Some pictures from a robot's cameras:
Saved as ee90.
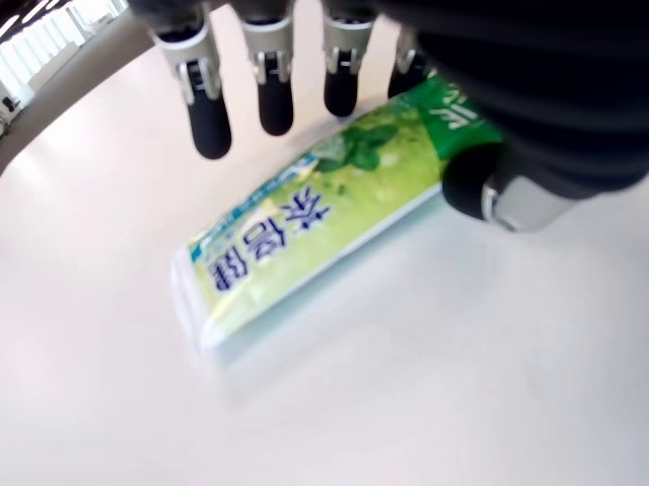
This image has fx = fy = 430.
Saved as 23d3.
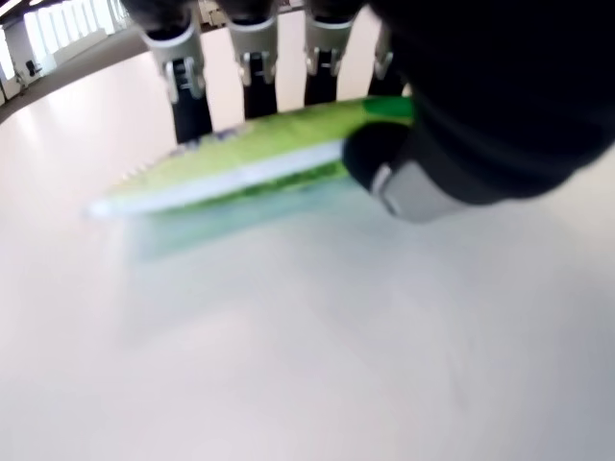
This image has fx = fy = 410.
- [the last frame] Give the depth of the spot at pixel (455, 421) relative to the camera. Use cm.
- About 7.8 centimetres
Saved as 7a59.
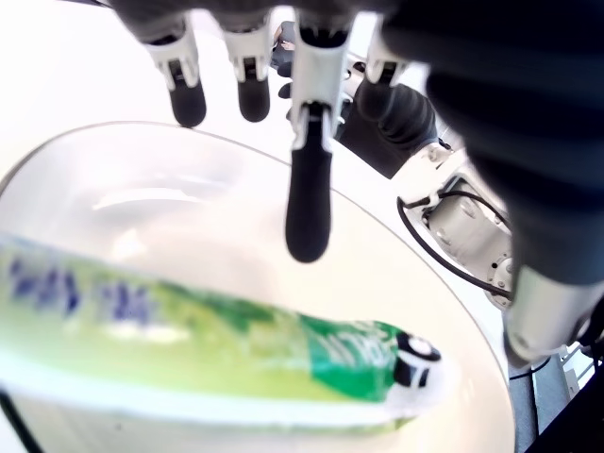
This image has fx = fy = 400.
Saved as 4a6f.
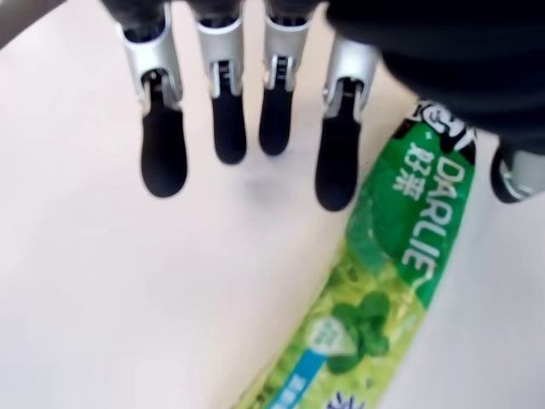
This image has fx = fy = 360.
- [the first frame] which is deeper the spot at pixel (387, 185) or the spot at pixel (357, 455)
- The spot at pixel (387, 185)
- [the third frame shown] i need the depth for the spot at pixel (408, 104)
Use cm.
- About 22.6 centimetres
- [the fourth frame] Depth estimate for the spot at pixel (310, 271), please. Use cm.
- About 14.0 centimetres
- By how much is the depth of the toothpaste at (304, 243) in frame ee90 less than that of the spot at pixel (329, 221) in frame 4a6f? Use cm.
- 3.0 centimetres
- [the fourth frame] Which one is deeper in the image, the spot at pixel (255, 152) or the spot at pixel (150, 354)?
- The spot at pixel (255, 152)
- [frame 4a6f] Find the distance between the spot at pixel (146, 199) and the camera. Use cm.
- About 15.8 centimetres
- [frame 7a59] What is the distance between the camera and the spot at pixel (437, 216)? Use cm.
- About 21.1 centimetres
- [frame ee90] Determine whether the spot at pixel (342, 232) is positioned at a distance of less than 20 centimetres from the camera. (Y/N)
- Y
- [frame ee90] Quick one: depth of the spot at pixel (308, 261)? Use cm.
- About 11.5 centimetres
